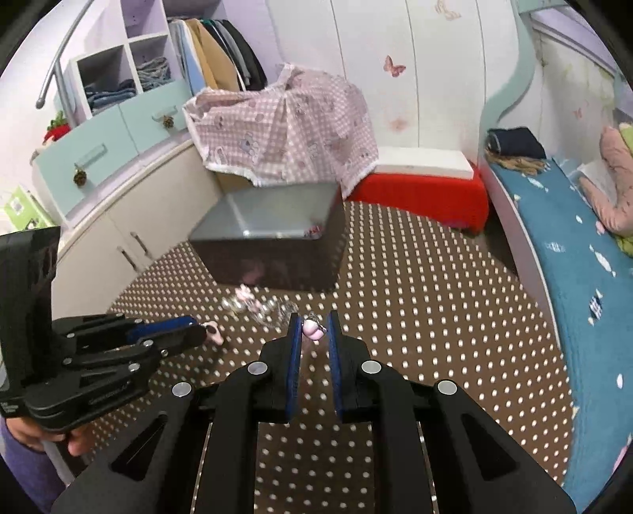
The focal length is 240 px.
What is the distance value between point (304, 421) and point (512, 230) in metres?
1.02

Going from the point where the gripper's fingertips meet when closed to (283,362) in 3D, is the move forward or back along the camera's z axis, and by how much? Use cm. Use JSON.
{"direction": "back", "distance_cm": 4.5}

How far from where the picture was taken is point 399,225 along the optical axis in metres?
0.28

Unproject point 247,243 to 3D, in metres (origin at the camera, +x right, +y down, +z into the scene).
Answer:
(-0.057, -0.018, 0.207)

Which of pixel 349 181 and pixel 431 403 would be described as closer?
pixel 431 403

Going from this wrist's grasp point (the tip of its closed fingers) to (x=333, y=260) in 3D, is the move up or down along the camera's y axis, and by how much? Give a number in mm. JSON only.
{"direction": "up", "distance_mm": 40}

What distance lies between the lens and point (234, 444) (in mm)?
47

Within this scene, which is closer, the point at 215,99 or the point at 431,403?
the point at 431,403

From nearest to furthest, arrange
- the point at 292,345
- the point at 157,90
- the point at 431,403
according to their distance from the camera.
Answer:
1. the point at 431,403
2. the point at 292,345
3. the point at 157,90

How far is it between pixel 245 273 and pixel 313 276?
0.07 meters

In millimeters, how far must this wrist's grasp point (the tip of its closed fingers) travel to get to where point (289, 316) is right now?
94

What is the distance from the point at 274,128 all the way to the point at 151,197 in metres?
0.49

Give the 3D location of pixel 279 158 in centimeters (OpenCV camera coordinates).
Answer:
(-10.7, -34.7, 75.4)

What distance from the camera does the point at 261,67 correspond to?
105.4 cm

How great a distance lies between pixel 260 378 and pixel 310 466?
112 millimetres

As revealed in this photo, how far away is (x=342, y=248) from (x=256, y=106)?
0.69 m

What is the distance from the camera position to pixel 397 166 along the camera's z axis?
3.639 feet

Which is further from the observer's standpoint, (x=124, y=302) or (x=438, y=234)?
(x=124, y=302)

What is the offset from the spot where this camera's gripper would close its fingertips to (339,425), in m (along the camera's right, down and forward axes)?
(0.018, 0.076, 0.014)

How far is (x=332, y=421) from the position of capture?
14.7cm

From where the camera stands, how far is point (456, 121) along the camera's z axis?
105.0 cm

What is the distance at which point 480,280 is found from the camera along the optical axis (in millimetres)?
199

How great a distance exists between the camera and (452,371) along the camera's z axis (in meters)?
0.15

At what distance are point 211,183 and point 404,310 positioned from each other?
1.01m

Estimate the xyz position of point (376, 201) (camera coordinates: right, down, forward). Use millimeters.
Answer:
(337, -330, 1231)

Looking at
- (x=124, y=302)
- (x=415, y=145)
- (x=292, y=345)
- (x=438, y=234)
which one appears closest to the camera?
(x=292, y=345)

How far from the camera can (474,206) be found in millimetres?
1043
